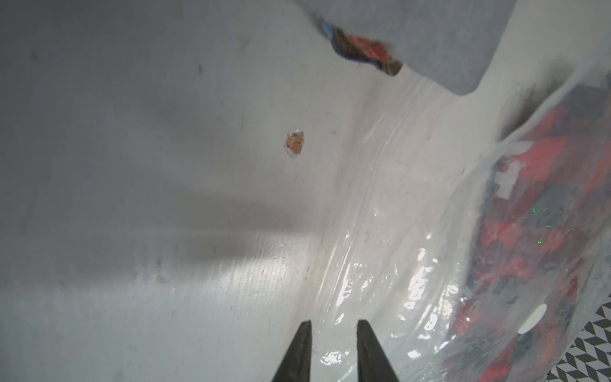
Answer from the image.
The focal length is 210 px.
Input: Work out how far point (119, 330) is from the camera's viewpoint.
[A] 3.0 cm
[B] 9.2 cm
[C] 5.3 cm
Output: B
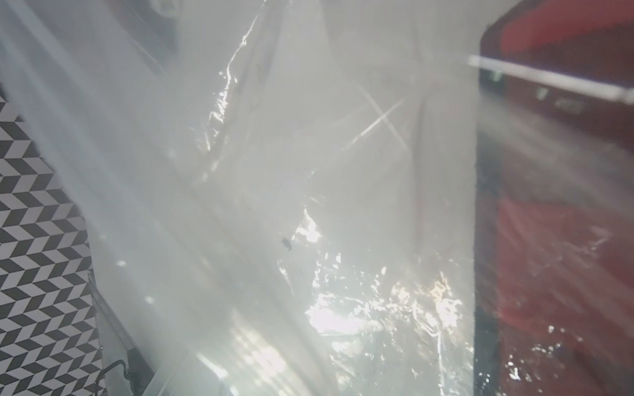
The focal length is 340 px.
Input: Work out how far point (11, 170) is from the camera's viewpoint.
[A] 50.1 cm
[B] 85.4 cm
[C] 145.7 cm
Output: A
